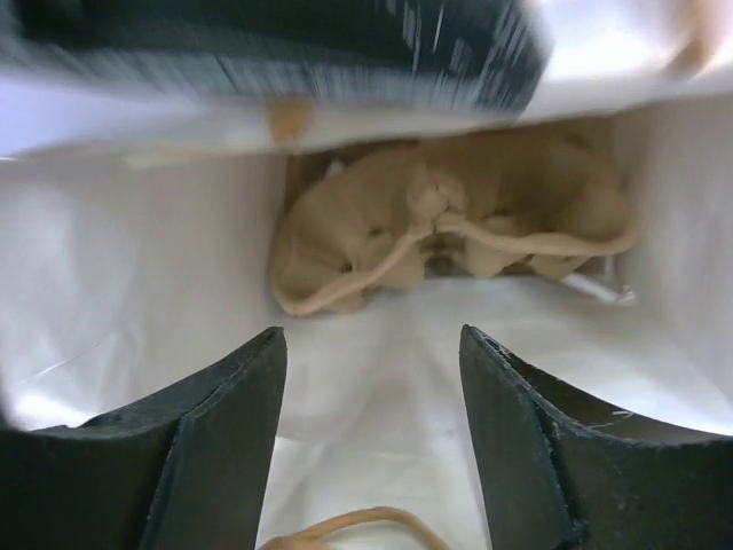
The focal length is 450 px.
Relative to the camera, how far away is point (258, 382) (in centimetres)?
11.2

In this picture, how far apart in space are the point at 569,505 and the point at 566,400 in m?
0.023

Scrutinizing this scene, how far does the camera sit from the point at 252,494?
10.8 centimetres

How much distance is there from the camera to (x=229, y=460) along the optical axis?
91 millimetres

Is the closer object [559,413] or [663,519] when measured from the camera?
[663,519]

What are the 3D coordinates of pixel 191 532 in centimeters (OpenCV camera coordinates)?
(-3.1, 4.2, 7.5)

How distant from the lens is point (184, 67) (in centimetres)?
6.1

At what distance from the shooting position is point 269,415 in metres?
0.123

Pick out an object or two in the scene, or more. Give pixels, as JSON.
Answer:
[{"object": "bag", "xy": [138, 252]}]

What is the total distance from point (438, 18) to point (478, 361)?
8.2 cm

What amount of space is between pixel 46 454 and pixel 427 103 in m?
0.071

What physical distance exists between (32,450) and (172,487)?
2.7 centimetres

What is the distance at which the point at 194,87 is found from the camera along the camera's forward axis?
0.066 metres

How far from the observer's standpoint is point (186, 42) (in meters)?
0.059

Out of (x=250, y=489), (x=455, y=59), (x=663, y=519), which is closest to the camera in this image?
(x=663, y=519)

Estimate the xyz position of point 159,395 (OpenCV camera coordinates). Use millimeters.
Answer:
(-43, 22, 88)

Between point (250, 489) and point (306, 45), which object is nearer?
point (306, 45)

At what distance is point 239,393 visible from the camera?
0.319 feet
